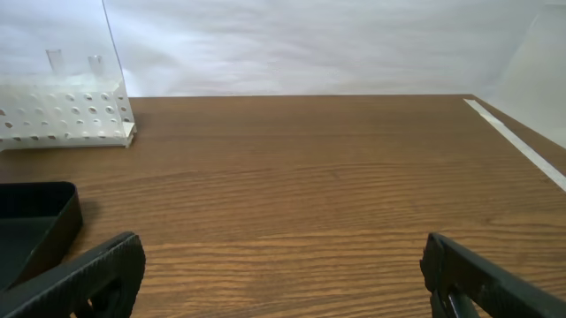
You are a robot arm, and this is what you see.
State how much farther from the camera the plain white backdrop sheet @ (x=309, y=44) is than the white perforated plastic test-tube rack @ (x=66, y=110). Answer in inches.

7.2

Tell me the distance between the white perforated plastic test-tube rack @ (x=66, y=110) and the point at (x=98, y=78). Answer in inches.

2.5

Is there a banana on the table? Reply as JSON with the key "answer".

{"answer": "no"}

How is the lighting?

The scene is evenly lit, with only soft shadows.

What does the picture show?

A mostly bare brown wood-grain table with a white perforated rack and a dark open container on the left, white sheeting behind, and black gripper fingers at the lower edges.

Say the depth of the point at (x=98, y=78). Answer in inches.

16.3

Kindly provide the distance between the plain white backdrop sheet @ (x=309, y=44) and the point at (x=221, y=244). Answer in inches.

17.3

